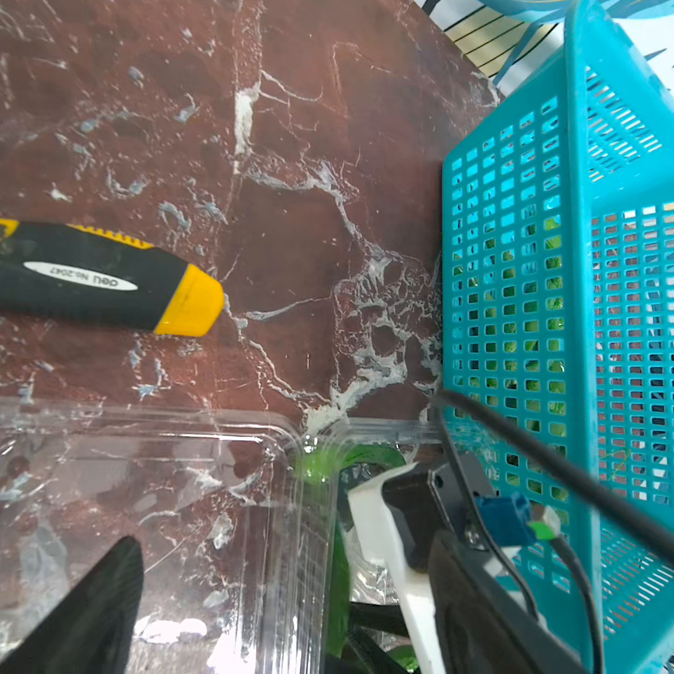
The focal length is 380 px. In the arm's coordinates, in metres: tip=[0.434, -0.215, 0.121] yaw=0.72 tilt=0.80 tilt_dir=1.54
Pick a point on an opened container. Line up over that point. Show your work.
Opened container: at (364, 431)
Where the gripper would land: (162, 468)
Gap right in the image ≈ 0.129 m
Gap up in the image ≈ 0.006 m
Image right, in the arm's axes = (cos(yaw), sin(yaw)) = (cos(0.72), sin(0.72)) = (0.752, 0.659)
Image up, in the arm's axes = (-sin(yaw), cos(yaw)) = (-0.659, 0.752)
Move = gap right × image right + gap up × image up = 0.129 × (0.752, 0.659) + 0.006 × (-0.659, 0.752) = (0.093, 0.090) m
Goal = tip + move = (0.434, -0.215) + (0.093, 0.090) = (0.527, -0.125) m
Distance to move = √(0.093² + 0.090²) = 0.129 m
Lined up before moving (within 0.02 m)? 0.129 ≥ 0.02, so no
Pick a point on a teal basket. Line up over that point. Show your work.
Teal basket: at (575, 292)
Where the gripper would land: (162, 468)
Gap right in the image ≈ 0.176 m
Gap up in the image ≈ 0.080 m
Image right, in the arm's axes = (cos(yaw), sin(yaw)) = (cos(0.72), sin(0.72)) = (0.752, 0.659)
Image up, in the arm's axes = (-sin(yaw), cos(yaw)) = (-0.659, 0.752)
Move = gap right × image right + gap up × image up = 0.176 × (0.752, 0.659) + 0.080 × (-0.659, 0.752) = (0.080, 0.176) m
Goal = tip + move = (0.434, -0.215) + (0.080, 0.176) = (0.514, -0.039) m
Distance to move = √(0.080² + 0.176²) = 0.193 m
Lined up before moving (within 0.02 m)? 0.193 ≥ 0.02, so no
